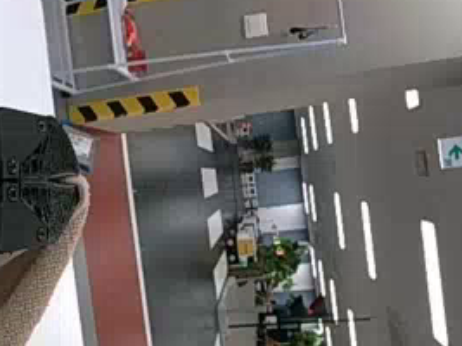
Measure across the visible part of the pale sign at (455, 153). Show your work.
Real span ≈ 21.7 cm
Edges: (454, 138), (457, 167)
Span in the image = √((457 − 454)² + (167 − 138)²) = 29 px
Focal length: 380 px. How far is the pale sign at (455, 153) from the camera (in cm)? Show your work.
Distance from the camera = focal length × real span / span in the image = 380 × 21.7 / 29 = 284.3 cm
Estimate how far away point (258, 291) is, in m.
9.782
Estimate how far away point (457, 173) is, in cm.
310.2
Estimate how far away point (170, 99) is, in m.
2.140
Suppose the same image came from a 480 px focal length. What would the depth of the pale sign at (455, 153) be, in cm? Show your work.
Distance from the camera = focal length × real span / span in the image = 480 × 21.7 / 29 = 359.2 cm
